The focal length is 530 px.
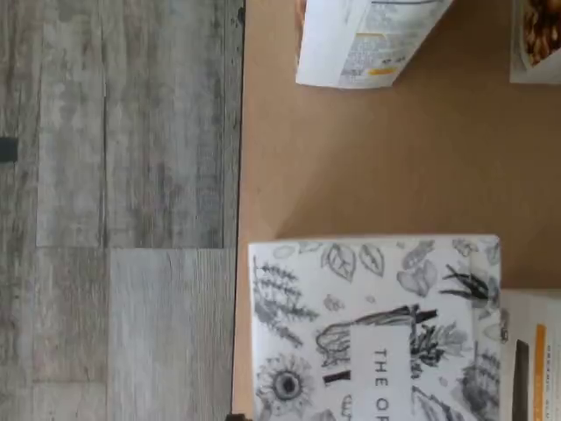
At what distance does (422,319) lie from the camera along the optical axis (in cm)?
12.9

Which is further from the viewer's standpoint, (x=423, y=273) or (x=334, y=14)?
(x=334, y=14)

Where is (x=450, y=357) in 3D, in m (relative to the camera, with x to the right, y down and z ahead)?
(0.039, 0.033, 0.128)

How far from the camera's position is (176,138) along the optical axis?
0.389 metres

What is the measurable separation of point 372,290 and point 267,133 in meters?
0.200

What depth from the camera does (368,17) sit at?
8.33 inches

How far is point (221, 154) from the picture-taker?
38.9 cm

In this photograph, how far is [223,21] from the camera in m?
0.393

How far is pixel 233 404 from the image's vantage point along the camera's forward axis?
1.025ft

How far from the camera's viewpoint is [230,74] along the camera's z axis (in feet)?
1.285

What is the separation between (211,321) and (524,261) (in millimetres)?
213

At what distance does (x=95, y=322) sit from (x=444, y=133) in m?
0.272

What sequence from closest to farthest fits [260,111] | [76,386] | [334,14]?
[334,14] < [260,111] < [76,386]

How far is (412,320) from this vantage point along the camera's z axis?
129 millimetres

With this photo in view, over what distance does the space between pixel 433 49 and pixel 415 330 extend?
23.4cm

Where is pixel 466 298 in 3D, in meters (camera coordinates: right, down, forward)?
(0.044, 0.019, 0.130)

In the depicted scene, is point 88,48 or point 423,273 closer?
point 423,273

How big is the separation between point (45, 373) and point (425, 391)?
334 mm

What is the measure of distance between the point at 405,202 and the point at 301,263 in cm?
19.5

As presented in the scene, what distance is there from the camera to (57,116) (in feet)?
1.274

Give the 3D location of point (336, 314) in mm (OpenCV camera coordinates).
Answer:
(12, 23, 130)

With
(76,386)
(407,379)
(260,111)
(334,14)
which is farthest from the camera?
(76,386)

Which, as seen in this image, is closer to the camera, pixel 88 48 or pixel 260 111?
pixel 260 111
